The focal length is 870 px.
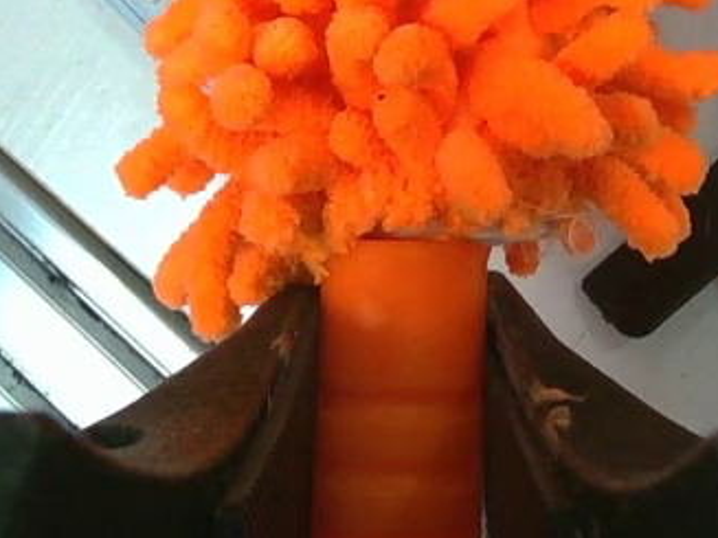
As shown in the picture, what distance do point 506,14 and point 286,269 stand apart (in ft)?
0.15

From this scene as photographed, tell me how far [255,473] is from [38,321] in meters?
0.20

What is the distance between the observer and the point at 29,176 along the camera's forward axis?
26.0 centimetres

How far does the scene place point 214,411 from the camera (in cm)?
8.6

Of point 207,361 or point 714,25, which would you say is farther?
point 714,25

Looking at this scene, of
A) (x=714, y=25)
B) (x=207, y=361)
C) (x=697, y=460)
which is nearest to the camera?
(x=697, y=460)

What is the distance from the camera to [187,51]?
0.12m

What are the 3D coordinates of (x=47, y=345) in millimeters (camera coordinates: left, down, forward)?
(89, 21, 258)

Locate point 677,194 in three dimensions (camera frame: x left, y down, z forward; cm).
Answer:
(-4.6, -1.1, 12.3)

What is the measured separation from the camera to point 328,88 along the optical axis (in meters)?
0.11

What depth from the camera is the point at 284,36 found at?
108 millimetres

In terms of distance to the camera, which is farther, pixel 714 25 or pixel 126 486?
pixel 714 25

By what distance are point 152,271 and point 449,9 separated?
16.2cm

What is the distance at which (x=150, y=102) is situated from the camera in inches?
9.73

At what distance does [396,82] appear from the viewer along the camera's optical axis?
0.10 metres

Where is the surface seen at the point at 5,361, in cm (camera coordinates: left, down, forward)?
(10.2, 2.6, 26.3)

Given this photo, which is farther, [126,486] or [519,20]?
[519,20]

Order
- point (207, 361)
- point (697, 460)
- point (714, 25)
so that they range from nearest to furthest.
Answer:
point (697, 460) → point (207, 361) → point (714, 25)

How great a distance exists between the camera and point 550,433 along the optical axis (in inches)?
3.11

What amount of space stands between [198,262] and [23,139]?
15.9 centimetres

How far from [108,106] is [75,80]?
0.01 m

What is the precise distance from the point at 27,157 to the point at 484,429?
19.0 centimetres

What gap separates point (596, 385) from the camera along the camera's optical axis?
9.4 cm
